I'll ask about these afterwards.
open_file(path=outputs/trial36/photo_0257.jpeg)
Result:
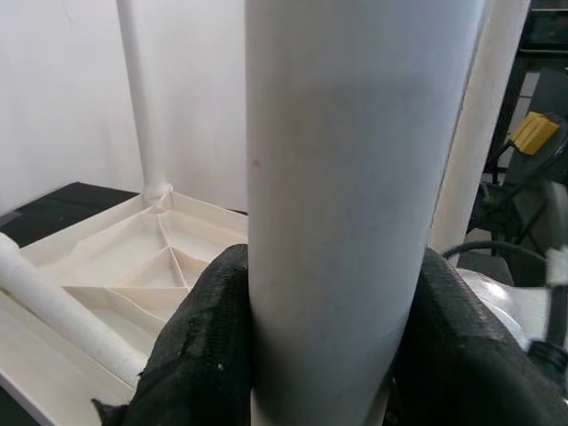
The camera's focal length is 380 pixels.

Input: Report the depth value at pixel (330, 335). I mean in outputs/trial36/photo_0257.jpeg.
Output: Approximately 6.1 cm.
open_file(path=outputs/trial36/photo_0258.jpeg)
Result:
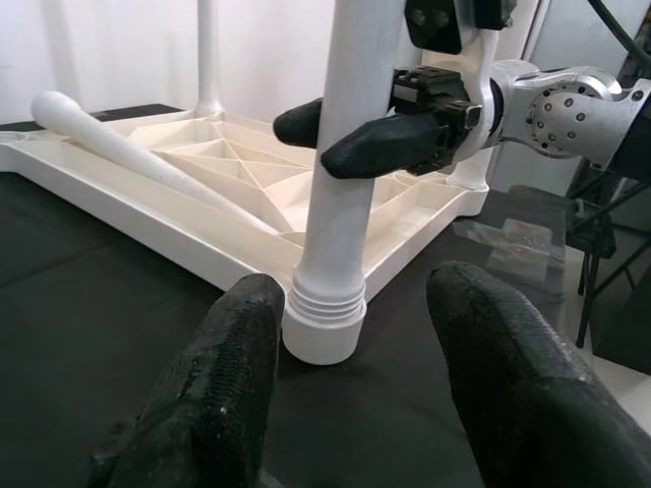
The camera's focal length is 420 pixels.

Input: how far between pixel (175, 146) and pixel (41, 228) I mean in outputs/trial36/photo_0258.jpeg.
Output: About 26.9 cm, straight-line.
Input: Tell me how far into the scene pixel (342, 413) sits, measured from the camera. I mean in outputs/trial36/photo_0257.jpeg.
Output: The camera is 6.8 cm from pixel (342, 413).
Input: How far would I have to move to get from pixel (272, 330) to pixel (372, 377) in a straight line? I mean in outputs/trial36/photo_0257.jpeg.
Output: My estimate is 2.0 cm.
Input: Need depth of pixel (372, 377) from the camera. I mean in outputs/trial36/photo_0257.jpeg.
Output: Approximately 6.7 cm.
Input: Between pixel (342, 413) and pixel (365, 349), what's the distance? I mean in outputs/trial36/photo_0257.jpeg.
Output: Estimated: 1.5 cm.
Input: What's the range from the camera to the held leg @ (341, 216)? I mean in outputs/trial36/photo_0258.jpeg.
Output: 24.2 cm from the camera.
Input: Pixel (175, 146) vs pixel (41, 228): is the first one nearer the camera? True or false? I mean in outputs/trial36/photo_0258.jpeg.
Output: false
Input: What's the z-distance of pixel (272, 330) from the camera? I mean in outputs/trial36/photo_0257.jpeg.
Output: Close to 6.5 cm.
